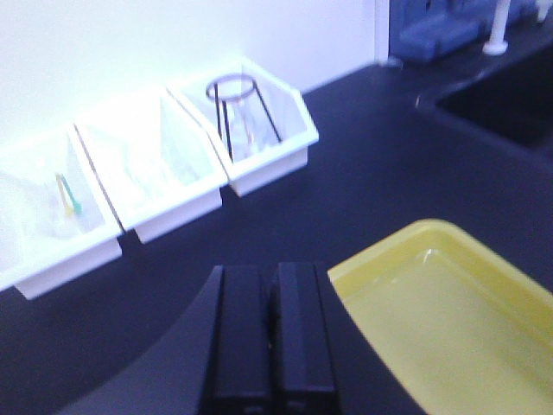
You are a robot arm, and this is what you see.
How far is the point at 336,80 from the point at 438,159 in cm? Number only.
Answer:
32.8
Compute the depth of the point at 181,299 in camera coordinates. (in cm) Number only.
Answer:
53.2
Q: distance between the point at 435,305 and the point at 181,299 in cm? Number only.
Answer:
29.8
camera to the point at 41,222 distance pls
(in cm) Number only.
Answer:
67.3
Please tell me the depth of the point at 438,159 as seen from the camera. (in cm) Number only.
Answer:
66.3
